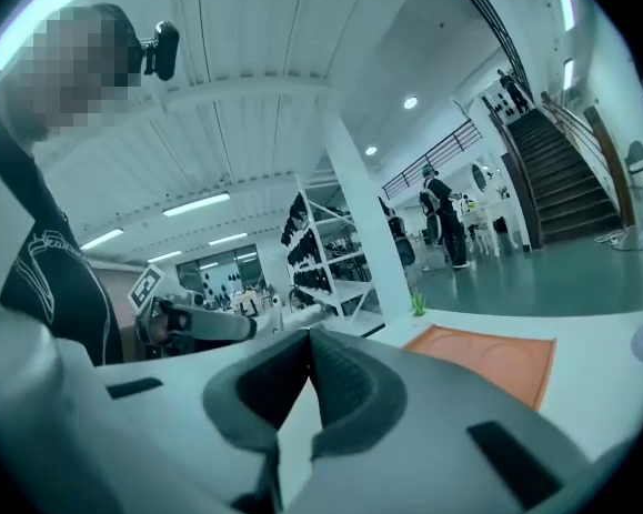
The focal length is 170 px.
From this vantage point, how far off is the spot at [379, 264] in metres?
about 1.61 m
Checking: how far is the spot at [189, 162] from my camera right now in metres?
about 1.72 m
What is the depth value of the spot at [373, 200] in metres?
about 1.60 m
camera to the spot at [320, 151] distance pls
In metres, please.
about 2.23 m
